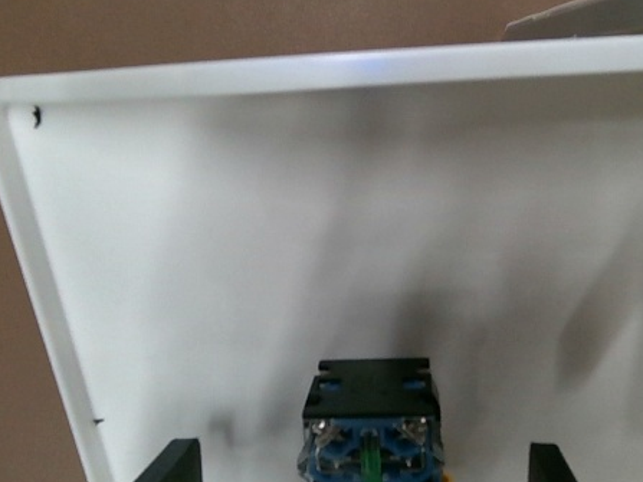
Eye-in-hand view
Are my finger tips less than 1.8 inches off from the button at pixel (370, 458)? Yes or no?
Yes.
